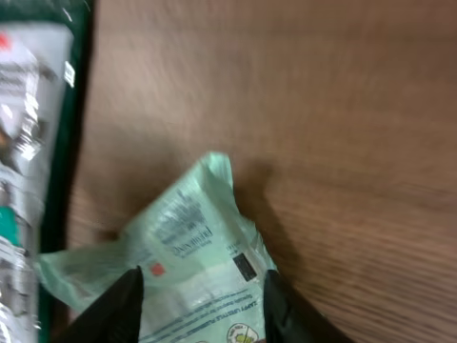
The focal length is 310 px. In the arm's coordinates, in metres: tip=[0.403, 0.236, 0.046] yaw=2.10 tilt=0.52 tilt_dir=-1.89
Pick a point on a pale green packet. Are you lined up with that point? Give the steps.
Pale green packet: at (191, 242)
Going straight down, the gripper lands at: (228, 256)
Error right in the image ≈ -0.016 m
Error up in the image ≈ 0.005 m
Image right, in the arm's axes = (cos(yaw), sin(yaw)) = (cos(2.10), sin(2.10)) = (-0.505, 0.863)
Image up, in the arm's axes = (-sin(yaw), cos(yaw)) = (-0.863, -0.505)
Move = error right × image right + error up × image up = -0.016 × (-0.505, 0.863) + 0.005 × (-0.863, -0.505) = (0.004, -0.016) m
Target = tip + move = (0.403, 0.236) + (0.004, -0.016) = (0.407, 0.220) m
Distance to move = √(0.004² + (-0.016)²) = 0.016 m
Lined up (within 0.02 m)? 0.016 < 0.02, so yes
